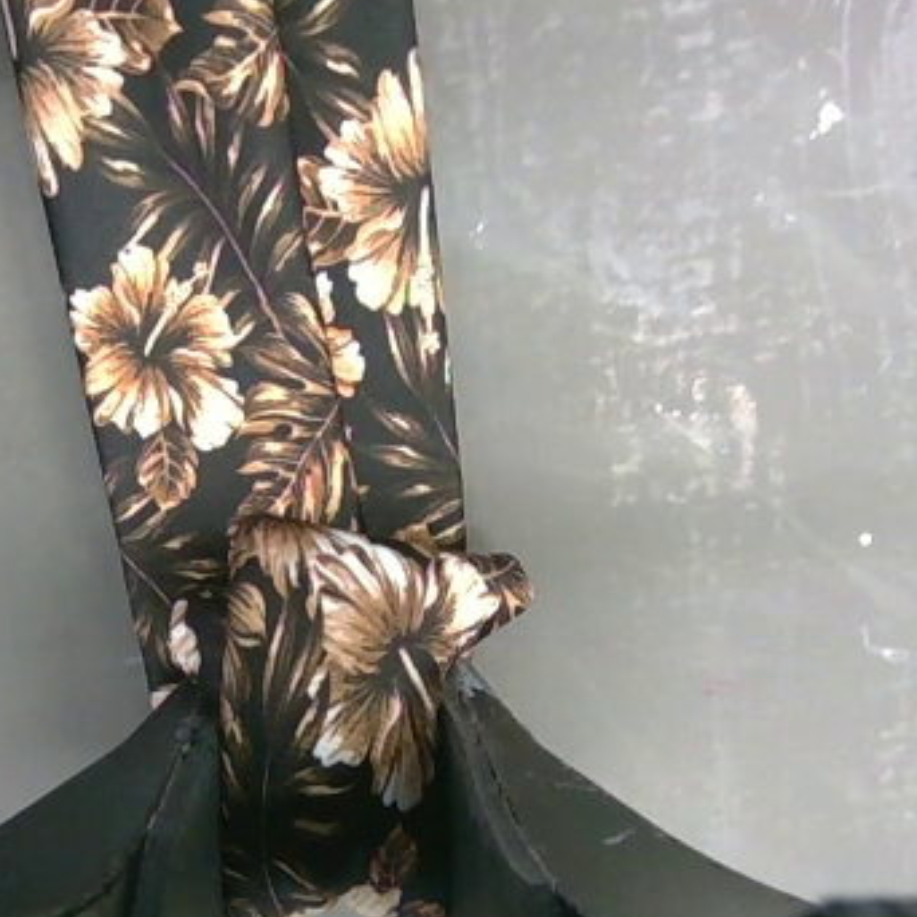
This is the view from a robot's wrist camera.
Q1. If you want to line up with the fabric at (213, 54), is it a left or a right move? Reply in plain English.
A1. Looks like left.

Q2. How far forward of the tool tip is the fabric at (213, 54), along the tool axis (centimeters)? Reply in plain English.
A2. 4.5 centimeters along the approach axis.

